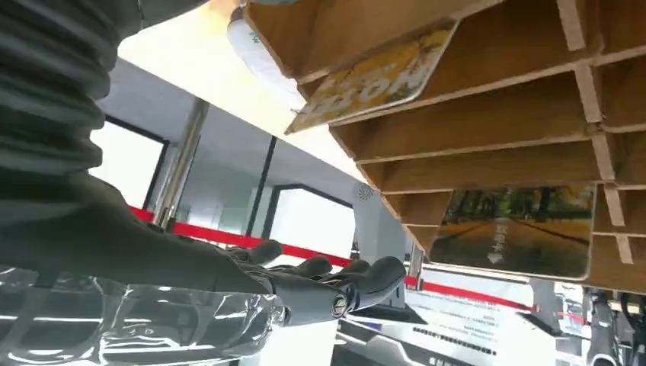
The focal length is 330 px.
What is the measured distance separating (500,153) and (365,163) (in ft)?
0.213

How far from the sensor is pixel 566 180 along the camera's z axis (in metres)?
0.124

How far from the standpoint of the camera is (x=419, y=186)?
0.170 m

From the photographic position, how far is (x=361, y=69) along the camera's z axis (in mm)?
117

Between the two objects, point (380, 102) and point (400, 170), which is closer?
point (380, 102)

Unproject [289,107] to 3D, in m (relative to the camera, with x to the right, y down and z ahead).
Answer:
(-0.030, -0.069, 0.291)

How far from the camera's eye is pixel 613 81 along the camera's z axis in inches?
4.13

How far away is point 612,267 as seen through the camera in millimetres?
144

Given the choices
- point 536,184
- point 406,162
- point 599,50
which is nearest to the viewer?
point 599,50

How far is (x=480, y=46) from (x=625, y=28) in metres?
0.038

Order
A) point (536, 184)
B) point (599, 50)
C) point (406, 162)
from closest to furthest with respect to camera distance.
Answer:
point (599, 50) → point (536, 184) → point (406, 162)

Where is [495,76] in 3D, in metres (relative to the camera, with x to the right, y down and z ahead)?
(0.054, -0.034, 0.103)

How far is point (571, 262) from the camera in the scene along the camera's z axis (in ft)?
0.349

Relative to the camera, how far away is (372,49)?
118mm

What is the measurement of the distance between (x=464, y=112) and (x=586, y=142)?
4.6 centimetres

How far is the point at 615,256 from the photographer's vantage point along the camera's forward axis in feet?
0.476

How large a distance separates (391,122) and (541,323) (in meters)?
3.490

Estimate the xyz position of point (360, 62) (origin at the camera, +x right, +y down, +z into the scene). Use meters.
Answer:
(0.014, -0.046, 0.123)

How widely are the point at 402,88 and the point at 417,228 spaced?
0.131m

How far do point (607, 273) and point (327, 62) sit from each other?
0.505ft

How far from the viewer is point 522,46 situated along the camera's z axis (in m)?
0.102

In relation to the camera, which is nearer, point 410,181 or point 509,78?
point 509,78
